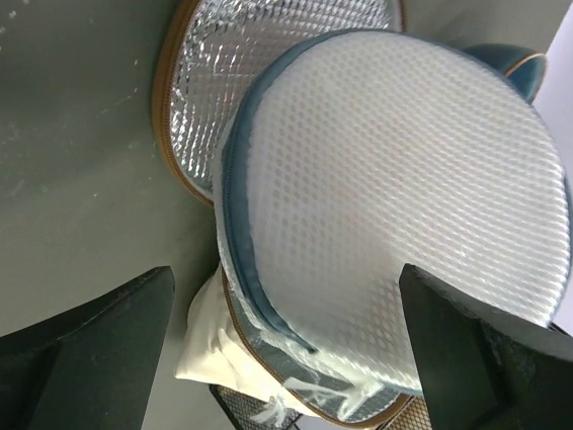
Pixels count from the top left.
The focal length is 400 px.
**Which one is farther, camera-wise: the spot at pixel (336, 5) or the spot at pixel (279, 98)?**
the spot at pixel (336, 5)

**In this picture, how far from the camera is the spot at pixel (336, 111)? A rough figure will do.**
about 16 cm

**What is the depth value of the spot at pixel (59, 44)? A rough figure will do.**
about 14 cm

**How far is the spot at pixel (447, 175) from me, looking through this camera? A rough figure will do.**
about 17 cm

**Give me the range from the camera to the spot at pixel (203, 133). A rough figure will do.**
about 21 cm

